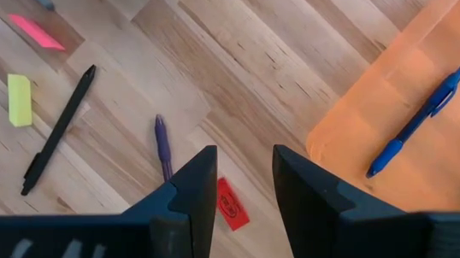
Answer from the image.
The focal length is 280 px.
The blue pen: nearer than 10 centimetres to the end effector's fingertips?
No
